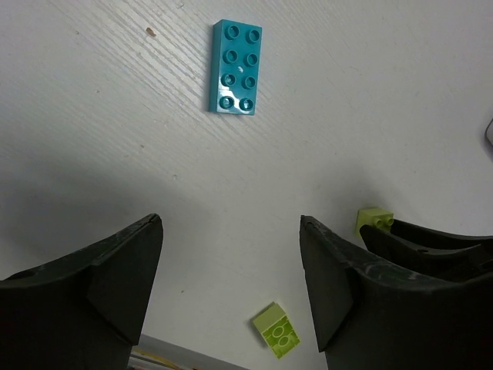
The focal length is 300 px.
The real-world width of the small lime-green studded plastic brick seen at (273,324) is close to 3cm.
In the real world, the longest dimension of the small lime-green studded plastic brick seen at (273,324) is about 5cm.
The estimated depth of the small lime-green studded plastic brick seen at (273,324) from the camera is 30cm.
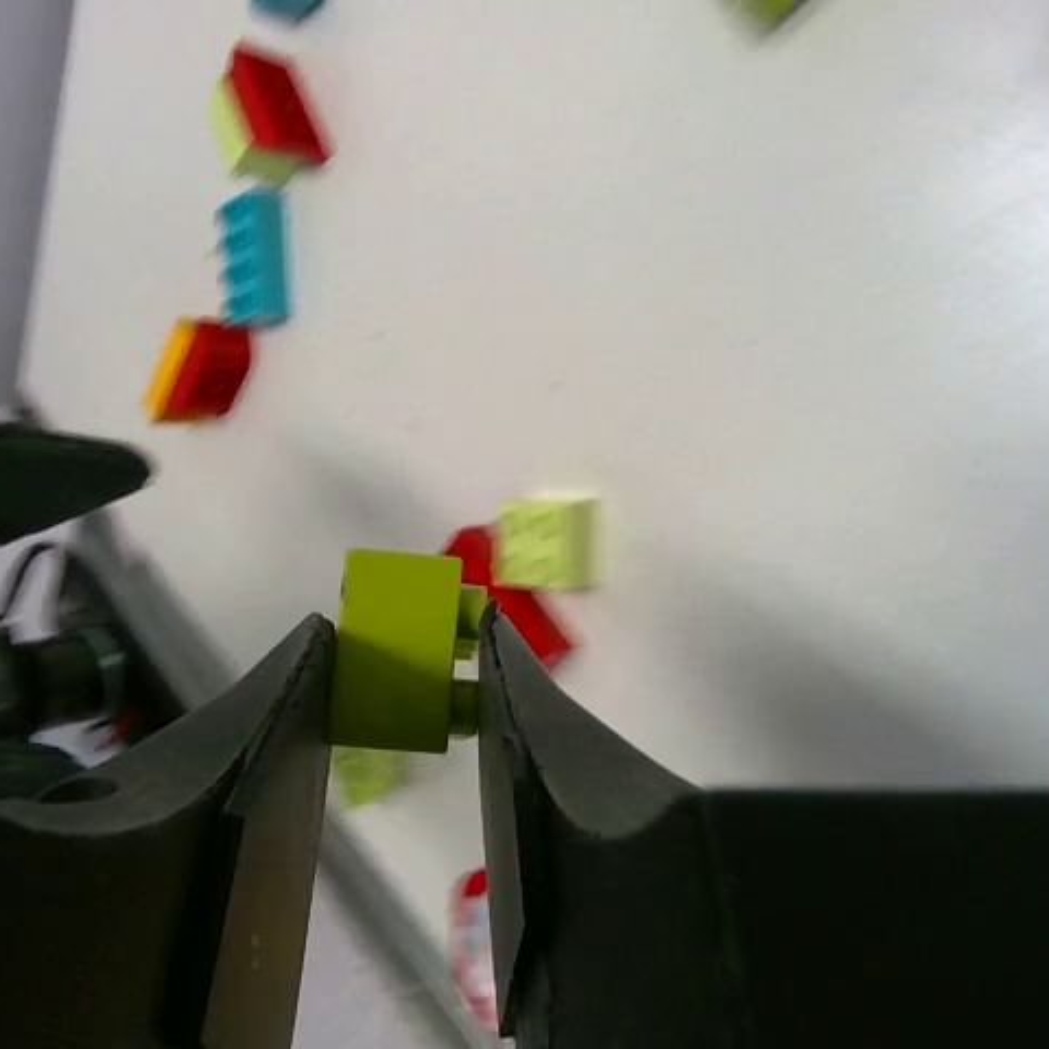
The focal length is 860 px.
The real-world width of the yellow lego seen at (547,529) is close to 4cm.
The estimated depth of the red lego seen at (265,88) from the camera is 40cm.
